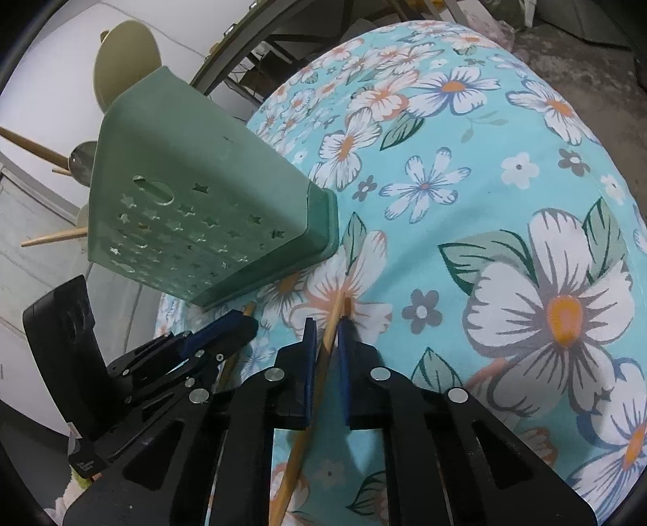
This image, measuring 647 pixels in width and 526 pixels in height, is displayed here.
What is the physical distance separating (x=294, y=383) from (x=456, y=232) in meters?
0.084

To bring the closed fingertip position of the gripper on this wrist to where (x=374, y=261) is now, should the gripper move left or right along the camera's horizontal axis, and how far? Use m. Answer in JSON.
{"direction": "right", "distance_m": 0.019}

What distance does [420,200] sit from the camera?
108 millimetres

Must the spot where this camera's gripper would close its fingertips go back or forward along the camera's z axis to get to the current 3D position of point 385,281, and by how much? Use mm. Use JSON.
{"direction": "back", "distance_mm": 22}

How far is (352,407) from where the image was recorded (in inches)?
2.66

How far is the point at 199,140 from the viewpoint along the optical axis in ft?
0.289

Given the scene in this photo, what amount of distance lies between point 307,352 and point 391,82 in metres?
0.207

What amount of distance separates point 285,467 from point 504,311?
125 mm

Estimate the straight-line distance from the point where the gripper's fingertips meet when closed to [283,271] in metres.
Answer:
0.056

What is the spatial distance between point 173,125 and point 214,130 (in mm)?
23

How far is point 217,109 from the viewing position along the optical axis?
0.334 ft

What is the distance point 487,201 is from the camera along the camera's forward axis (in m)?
0.085

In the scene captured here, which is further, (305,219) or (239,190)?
(305,219)

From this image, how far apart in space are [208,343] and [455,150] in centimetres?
17.1

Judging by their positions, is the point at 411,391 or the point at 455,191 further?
the point at 455,191

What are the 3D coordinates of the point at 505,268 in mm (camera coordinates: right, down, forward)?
(62, 1, 73)

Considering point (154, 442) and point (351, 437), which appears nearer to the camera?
point (154, 442)

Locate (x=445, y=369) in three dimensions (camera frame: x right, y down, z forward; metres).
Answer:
(0.040, 0.036, 0.076)

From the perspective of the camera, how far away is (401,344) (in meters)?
0.091

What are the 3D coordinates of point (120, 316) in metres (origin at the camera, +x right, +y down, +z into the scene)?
(-1.323, 0.316, 1.123)

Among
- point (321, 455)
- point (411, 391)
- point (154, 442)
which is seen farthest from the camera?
point (321, 455)

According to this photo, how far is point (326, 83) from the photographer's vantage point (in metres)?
0.266

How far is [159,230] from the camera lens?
0.398 feet

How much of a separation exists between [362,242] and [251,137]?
8.4 cm

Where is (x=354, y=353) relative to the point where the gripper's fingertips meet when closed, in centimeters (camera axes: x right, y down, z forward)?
(0.8, -0.3, -3.8)

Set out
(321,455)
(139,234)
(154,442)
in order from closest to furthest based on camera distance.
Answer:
(154,442), (321,455), (139,234)

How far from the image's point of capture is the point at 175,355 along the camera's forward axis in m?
0.121
